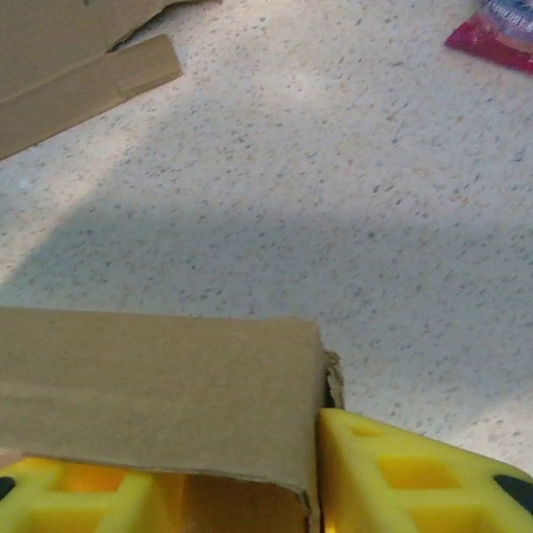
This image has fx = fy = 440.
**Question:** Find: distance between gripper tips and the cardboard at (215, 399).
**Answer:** 1.6 cm

